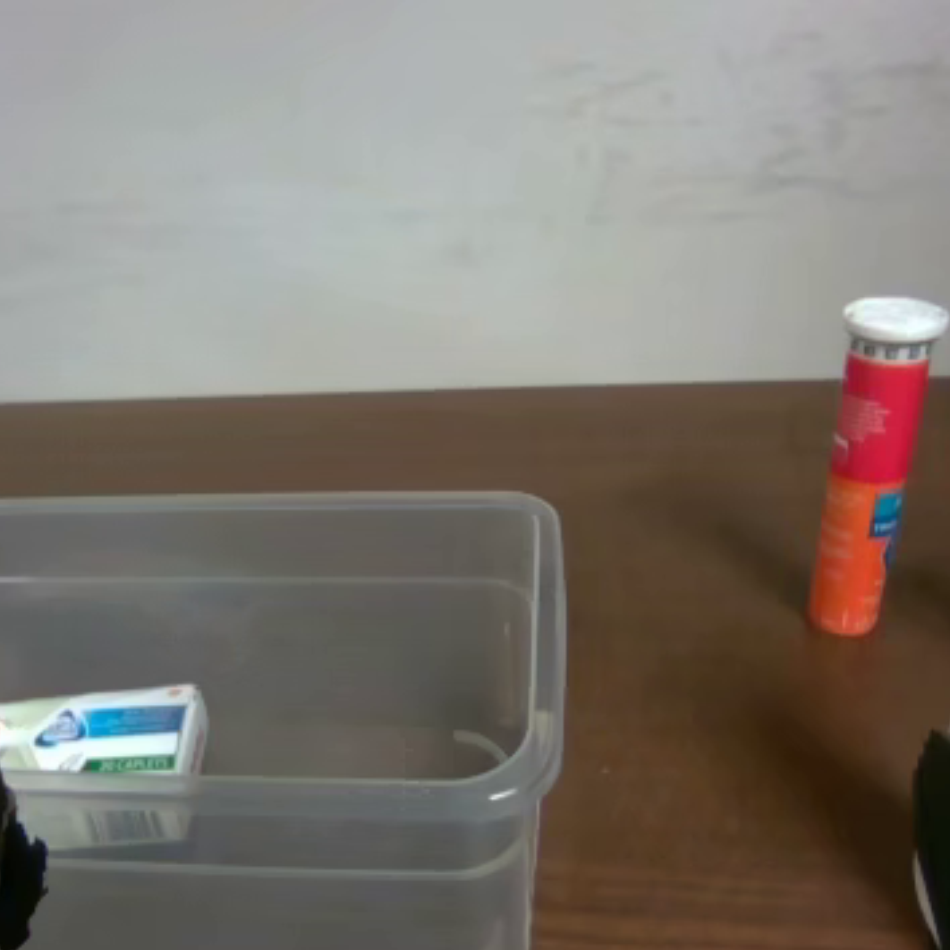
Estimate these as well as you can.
Tell me the gap between the fingertips and the container at column 355, row 615. Answer in cm.

22.7

